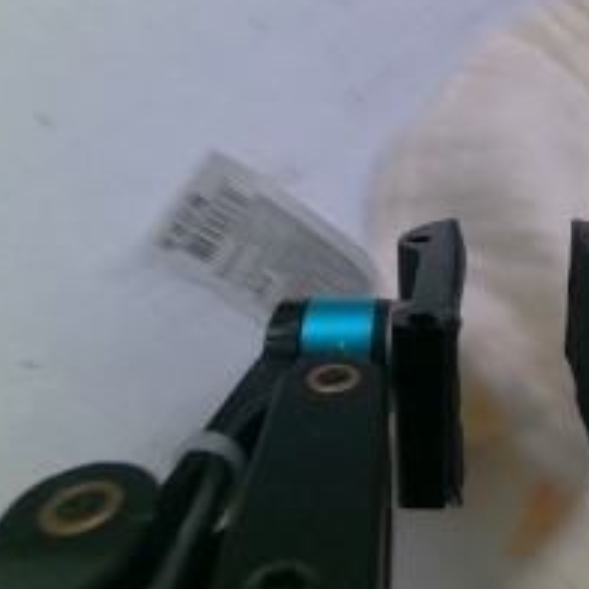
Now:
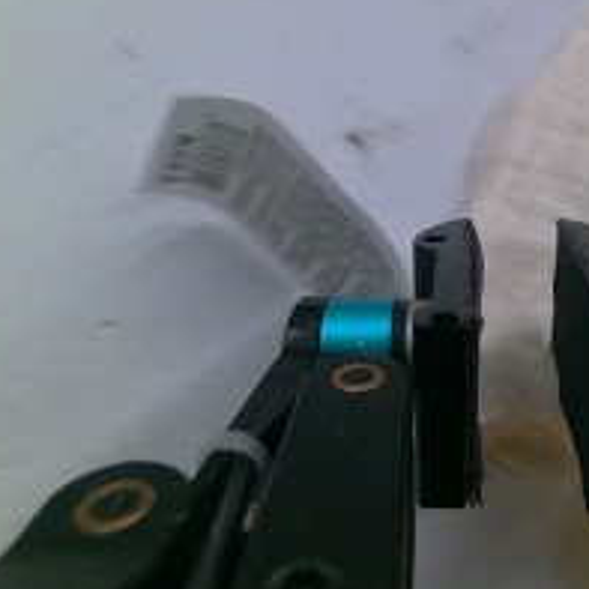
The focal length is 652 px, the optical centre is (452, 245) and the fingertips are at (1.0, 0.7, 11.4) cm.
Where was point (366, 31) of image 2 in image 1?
[266, 89]
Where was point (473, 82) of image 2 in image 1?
[365, 126]
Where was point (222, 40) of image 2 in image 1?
[134, 107]
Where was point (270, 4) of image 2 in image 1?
[178, 71]
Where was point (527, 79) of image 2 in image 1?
[414, 120]
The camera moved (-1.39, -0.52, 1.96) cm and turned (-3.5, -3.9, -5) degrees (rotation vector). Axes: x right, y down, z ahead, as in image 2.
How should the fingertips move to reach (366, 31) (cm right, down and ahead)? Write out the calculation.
In image 1: (266, 89)
Lens distortion: small
With the camera's turn undone = (266, 89) rotated by (3.5, 3.9, 5) degrees = (326, 35)
Disparity in x = 326 − 366 = -40 px
Pixels from centre = 326 − 452 = -126 px
Depth = (focal length × move right − pixels from centre × move ahead) / disparity = (652 × (-1.39) − (-126) × 1.96) / (-40) = (-906.28 − (-246.96)) / (-40) = -659.32 / (-40) = 16.5 cm
Right of the camera = (x − centre x) × depth / focal length = (366 − 452) × 16.5 / 652 = -2.2 cm
Down from the camera = (y − centre y) × depth / focal length = (31 − 245) × 16.5 / 652 = -5.4 cm
Offset = (right, down, depth) − fingertips = (-2.2, -5.4, 16.5) − (1.0, 0.7, 11.4) = (-3.2, -6.1, 5.1) cm
Is that point where the fingertips would close? no
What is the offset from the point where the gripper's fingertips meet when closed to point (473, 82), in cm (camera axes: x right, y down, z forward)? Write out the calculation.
In image 1: (365, 126)
Lens distortion: small
With the camera's turn undone = (365, 126) rotated by (3.5, 3.9, 5) degrees = (421, 80)
Disparity in x = 421 − 473 = -52 px
Pixels from centre = 421 − 452 = -31 px
Depth = (focal length × move right − pixels from centre × move ahead) / disparity = (652 × (-1.39) − (-31) × 1.96) / (-52) = (-906.28 − (-60.76)) / (-52) = -845.52 / (-52) = 16.3 cm
Right of the camera = (x − centre x) × depth / focal length = (473 − 452) × 16.3 / 652 = 0.5 cm
Down from the camera = (y − centre y) × depth / focal length = (82 − 245) × 16.3 / 652 = -4.1 cm
Offset = (right, down, depth) − fingertips = (0.5, -4.1, 16.3) − (1.0, 0.7, 11.4) = (-0.5, -4.8, 4.9) cm
Is that point where the fingertips would close? no
